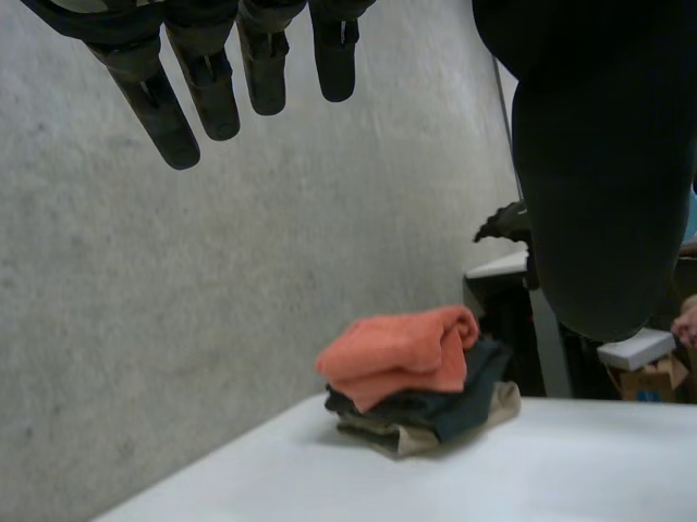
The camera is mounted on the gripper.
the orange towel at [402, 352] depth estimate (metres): 0.568
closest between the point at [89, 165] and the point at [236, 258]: point at [89, 165]
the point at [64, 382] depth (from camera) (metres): 0.605
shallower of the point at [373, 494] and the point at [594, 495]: point at [594, 495]
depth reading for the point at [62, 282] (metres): 0.620
